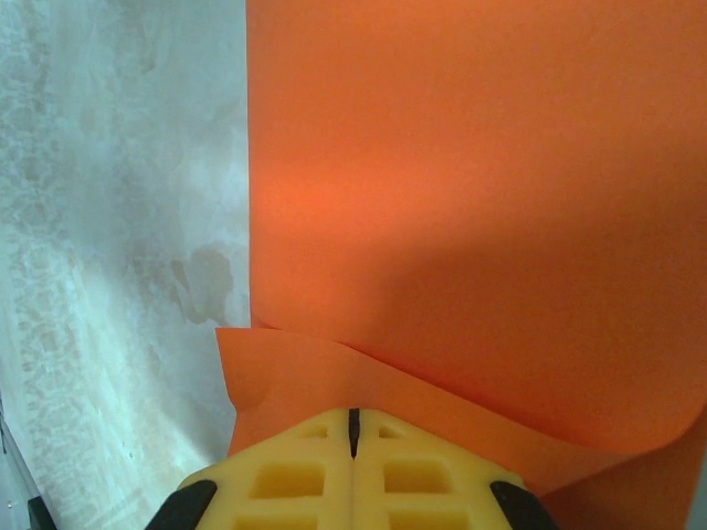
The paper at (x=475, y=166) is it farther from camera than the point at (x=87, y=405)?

No

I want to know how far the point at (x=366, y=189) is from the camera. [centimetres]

8.6

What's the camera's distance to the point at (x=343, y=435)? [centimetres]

7.8

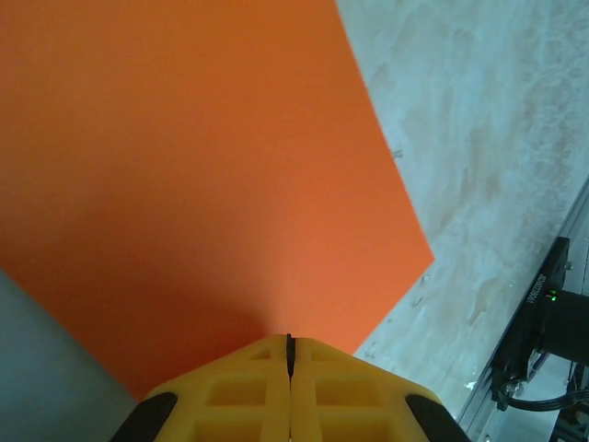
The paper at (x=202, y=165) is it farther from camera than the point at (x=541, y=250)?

No

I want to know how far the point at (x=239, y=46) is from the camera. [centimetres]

8.1

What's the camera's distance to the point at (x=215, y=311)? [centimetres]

9.0

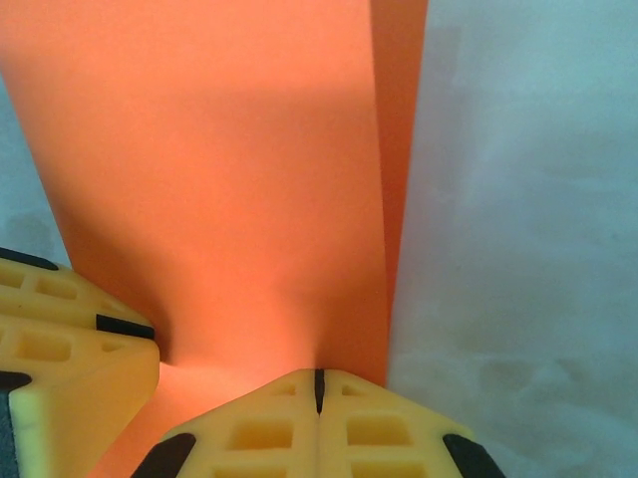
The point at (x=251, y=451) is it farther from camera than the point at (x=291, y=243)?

No

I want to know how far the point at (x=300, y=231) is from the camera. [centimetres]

8.7

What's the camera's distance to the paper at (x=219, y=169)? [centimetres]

9.1

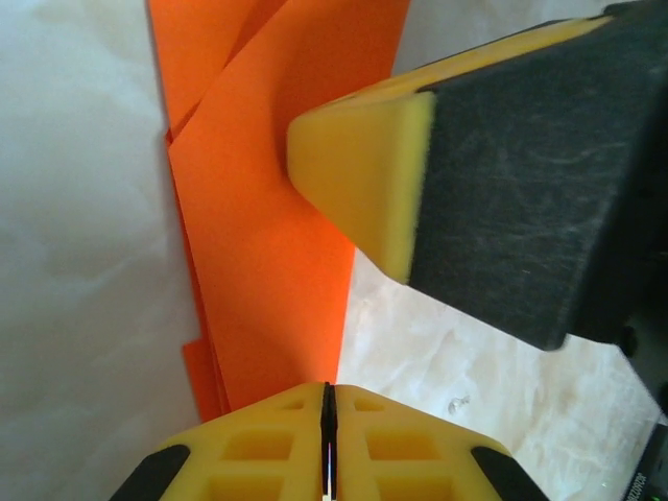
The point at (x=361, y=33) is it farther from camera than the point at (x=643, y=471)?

No

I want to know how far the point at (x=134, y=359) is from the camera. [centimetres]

8.1

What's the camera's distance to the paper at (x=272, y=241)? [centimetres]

9.8

